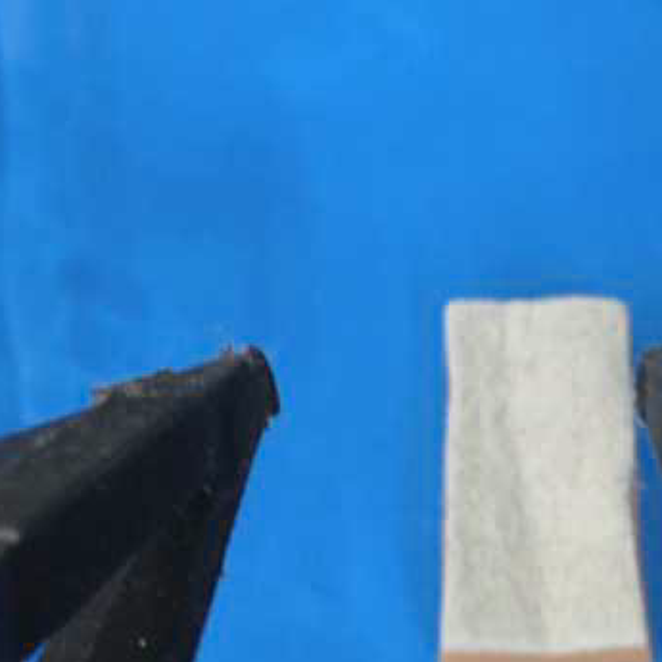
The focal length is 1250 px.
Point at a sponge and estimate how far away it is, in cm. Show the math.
Position in the image: (542, 488)
Endpoints: (444, 485), (636, 485)
Span in the image = 636 - 444 = 192 px
Physical span: about 5.3 cm
Depth = focal length * physical span / span in the image = 1250 * 5.3 / 192 = 34.5 cm
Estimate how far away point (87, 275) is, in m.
0.42
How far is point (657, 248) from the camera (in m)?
0.41
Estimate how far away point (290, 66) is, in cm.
45.0
